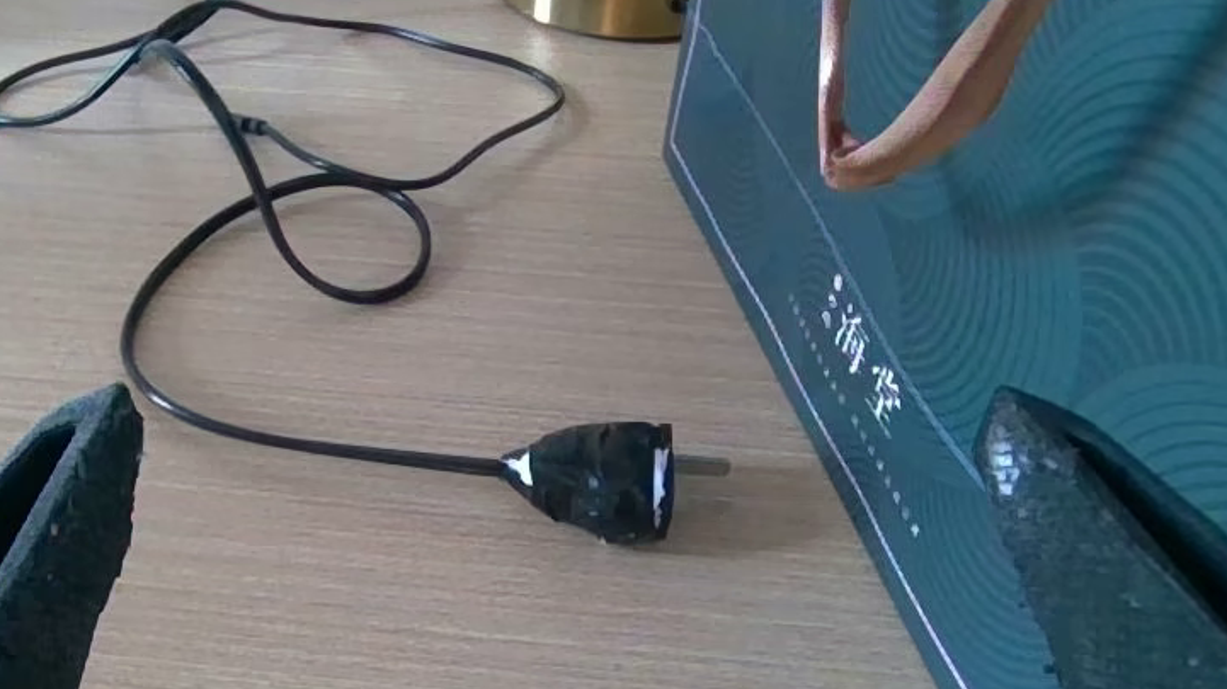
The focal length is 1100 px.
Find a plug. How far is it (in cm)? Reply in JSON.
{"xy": [594, 470], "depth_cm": 28.5}
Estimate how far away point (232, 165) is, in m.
0.410
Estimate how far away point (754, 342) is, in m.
0.343
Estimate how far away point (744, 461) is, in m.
0.310
